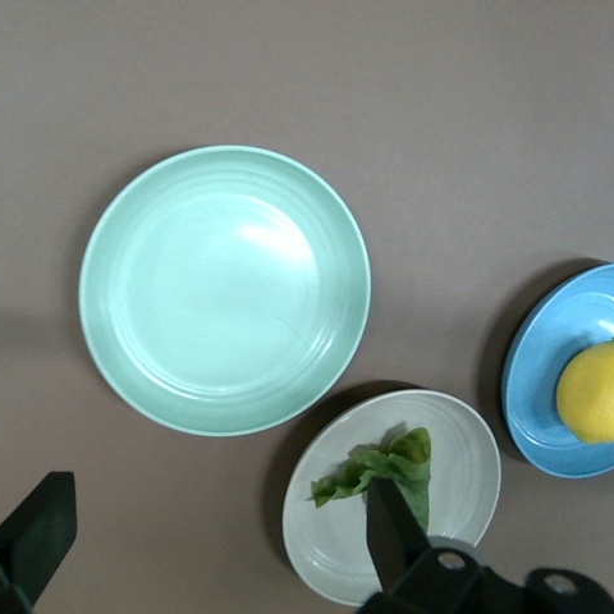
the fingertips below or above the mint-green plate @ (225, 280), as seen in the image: below
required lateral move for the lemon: right
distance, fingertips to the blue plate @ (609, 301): 43.2 centimetres
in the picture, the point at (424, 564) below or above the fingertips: below
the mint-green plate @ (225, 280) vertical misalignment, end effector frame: 6.8 centimetres up
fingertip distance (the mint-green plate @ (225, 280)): 20.6 centimetres
